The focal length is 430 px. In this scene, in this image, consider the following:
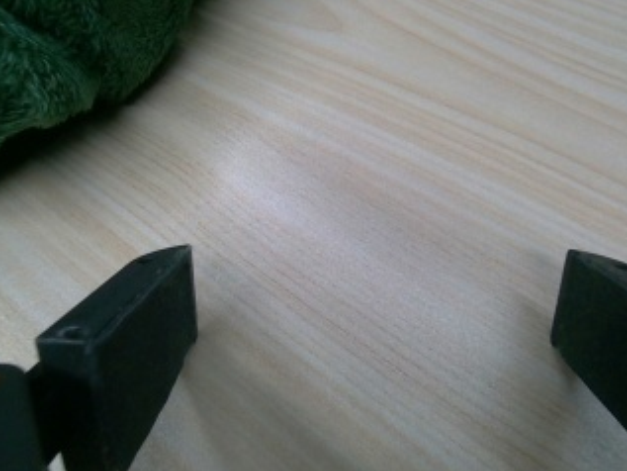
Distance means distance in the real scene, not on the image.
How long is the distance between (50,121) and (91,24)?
2.7 centimetres

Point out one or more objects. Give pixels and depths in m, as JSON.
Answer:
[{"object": "plush", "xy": [12, 66], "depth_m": 0.103}]

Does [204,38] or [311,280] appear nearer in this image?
[311,280]

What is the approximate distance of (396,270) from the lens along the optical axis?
4.24 inches

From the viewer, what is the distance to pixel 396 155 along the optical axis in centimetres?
12.5

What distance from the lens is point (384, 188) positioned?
11.9 cm

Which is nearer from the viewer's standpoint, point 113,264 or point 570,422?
point 570,422

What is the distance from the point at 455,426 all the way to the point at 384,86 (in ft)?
0.334

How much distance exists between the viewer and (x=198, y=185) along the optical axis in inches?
4.81

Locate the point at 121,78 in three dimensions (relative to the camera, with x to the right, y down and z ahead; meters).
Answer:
(-0.057, -0.047, 0.129)

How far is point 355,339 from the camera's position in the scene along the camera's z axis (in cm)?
10.0

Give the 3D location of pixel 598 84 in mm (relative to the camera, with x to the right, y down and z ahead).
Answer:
(93, -50, 136)

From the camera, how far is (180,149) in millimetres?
129

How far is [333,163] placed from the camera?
12.4cm

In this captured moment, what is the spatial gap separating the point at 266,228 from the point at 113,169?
0.162 feet

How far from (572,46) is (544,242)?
8.2cm

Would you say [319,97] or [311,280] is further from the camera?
[319,97]

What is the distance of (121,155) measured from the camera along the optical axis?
0.128m
